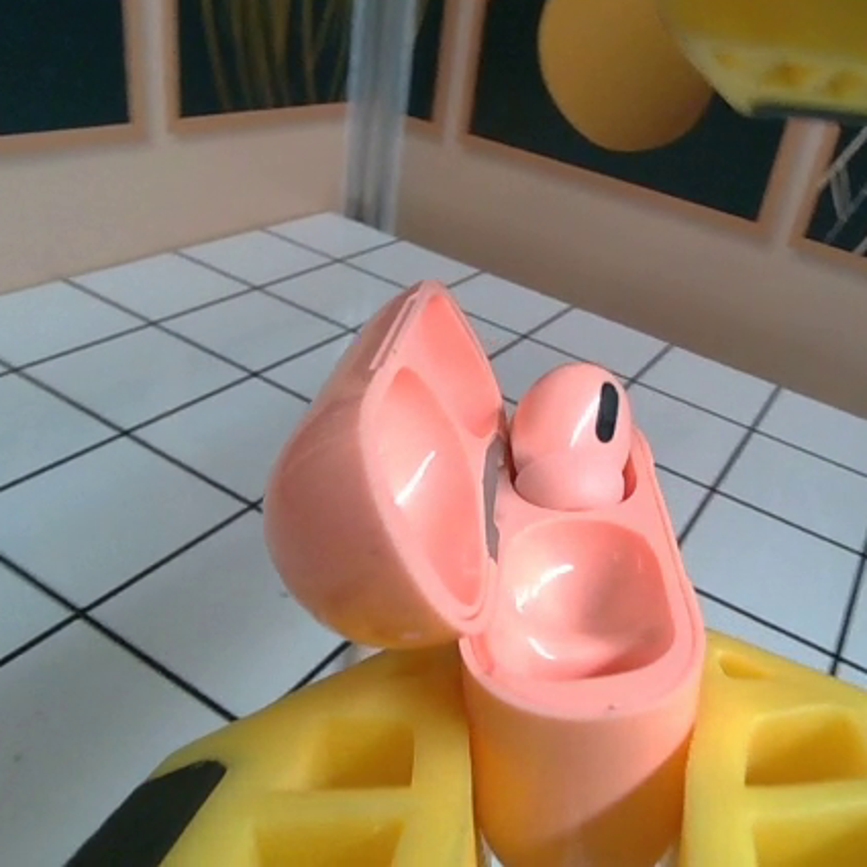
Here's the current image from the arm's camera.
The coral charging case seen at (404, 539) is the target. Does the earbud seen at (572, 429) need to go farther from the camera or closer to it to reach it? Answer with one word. Closer.
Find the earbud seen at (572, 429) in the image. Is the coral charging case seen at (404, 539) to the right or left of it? Left.
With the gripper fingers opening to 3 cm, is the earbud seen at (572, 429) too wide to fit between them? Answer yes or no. No.
